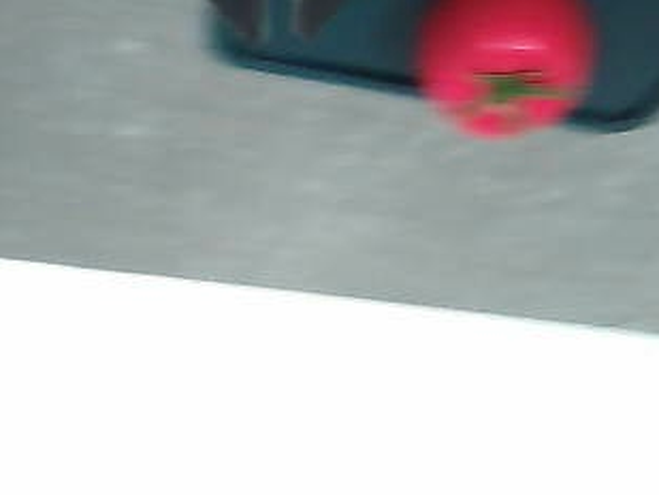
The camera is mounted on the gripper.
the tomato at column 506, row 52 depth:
431 mm
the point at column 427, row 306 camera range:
814 mm
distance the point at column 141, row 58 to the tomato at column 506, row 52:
203 mm
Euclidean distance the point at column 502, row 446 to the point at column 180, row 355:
269 mm
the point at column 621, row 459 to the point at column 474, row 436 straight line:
130 mm
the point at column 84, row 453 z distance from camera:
681 mm
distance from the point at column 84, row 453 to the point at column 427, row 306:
306 mm
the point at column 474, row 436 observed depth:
778 mm
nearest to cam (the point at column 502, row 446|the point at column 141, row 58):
the point at column 141, row 58
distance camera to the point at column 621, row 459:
809 mm
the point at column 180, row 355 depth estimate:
736 mm
